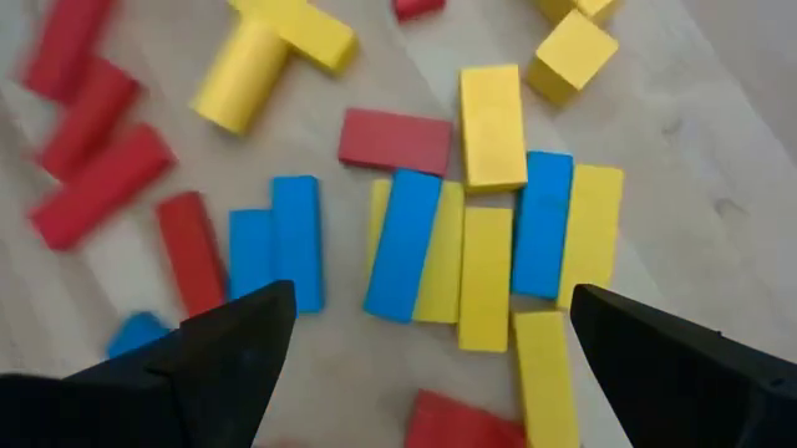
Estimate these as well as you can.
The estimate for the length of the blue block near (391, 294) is 8 cm.
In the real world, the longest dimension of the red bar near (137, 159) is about 10 cm.
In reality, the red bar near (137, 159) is 3 cm wide.
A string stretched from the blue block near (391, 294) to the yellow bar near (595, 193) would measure 12 cm.
